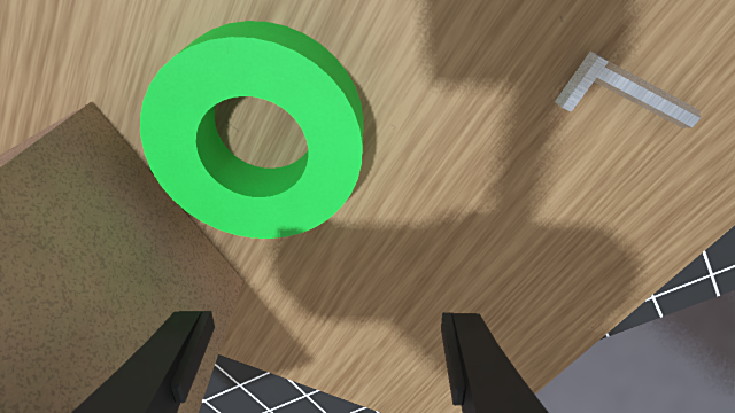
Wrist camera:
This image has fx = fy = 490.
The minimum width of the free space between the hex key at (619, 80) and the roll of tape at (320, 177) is 58 mm.
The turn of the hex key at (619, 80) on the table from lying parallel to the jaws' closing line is 25 degrees.
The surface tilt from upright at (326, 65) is 1 degree.
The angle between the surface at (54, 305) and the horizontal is 90 degrees.
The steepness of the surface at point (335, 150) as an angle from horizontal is 0 degrees.
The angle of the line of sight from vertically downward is 32 degrees.
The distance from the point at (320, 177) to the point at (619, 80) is 91 mm.
